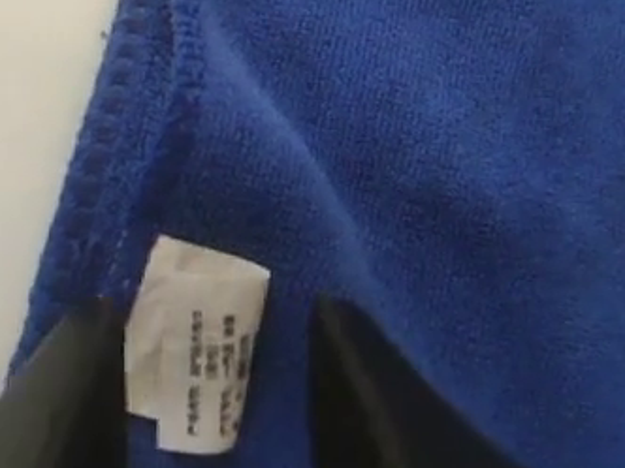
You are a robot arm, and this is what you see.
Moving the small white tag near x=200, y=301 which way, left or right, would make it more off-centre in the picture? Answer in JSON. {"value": "left"}
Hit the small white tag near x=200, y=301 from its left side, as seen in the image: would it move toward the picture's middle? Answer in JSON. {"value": "yes"}
